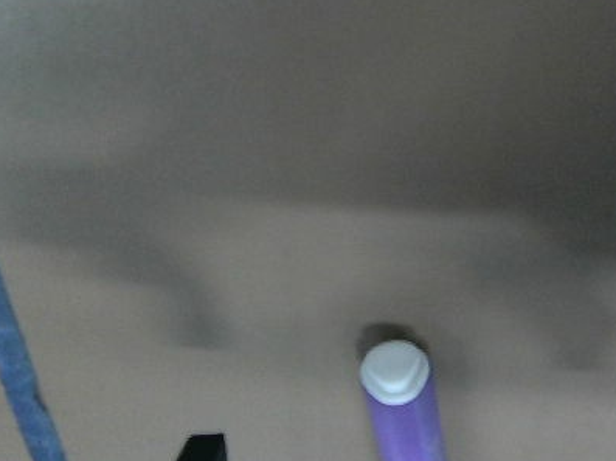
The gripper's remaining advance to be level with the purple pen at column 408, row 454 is 0.8 centimetres.
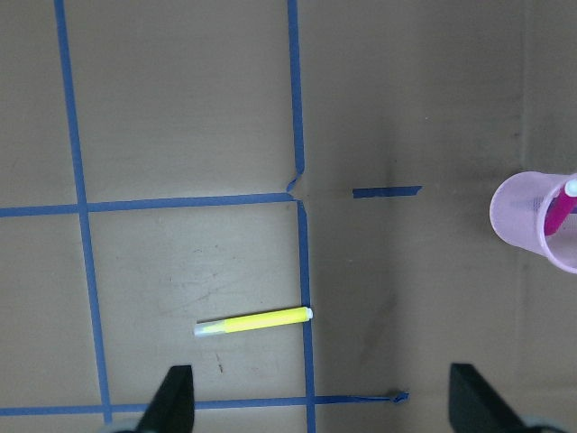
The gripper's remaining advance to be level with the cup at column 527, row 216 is 21.9 centimetres.
